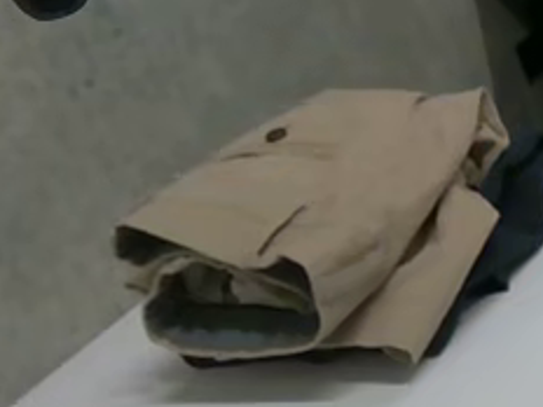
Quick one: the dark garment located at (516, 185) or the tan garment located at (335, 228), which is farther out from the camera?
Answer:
The dark garment
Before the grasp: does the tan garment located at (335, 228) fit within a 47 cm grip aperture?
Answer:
Yes
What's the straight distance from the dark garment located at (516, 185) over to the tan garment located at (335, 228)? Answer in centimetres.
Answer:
16.8 cm
